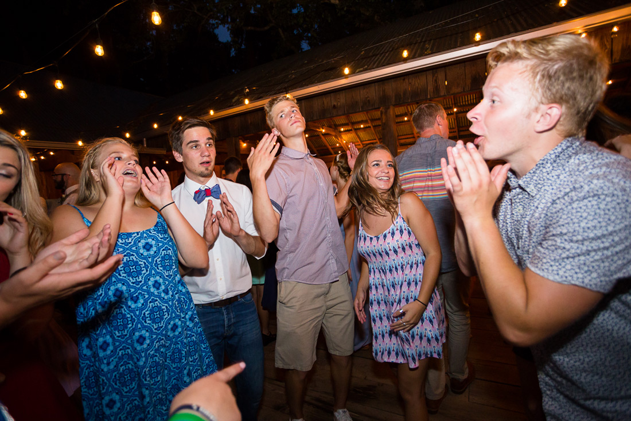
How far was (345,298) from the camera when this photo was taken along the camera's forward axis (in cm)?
219

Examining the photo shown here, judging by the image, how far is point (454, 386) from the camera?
2.54 meters

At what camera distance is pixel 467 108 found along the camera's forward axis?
263 inches

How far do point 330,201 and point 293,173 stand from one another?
0.35 meters

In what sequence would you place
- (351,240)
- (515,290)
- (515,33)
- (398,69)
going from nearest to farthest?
(515,290)
(351,240)
(515,33)
(398,69)

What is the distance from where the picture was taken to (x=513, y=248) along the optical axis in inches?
46.5

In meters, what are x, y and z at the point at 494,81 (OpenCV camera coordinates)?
(0.62, -0.44, 1.03)

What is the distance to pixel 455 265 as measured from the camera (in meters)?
2.63

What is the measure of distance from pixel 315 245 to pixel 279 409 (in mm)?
1555

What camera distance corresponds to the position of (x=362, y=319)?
235 centimetres

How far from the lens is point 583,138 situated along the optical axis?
983 mm

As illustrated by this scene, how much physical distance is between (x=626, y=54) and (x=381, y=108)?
10.2 feet

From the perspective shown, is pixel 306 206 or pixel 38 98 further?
pixel 38 98

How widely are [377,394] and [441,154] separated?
7.36 feet

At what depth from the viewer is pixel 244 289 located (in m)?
2.01

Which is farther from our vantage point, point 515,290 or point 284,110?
point 284,110

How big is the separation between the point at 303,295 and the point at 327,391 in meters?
1.27

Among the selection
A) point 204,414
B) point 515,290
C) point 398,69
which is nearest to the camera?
point 204,414

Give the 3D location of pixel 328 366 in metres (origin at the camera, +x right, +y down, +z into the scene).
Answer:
(0.13, 1.61, 3.12)

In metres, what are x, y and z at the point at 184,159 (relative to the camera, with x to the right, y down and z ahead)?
(-0.93, -0.36, 2.15)

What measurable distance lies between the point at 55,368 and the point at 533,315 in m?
2.49

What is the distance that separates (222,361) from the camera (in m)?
2.06

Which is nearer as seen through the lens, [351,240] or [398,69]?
[351,240]
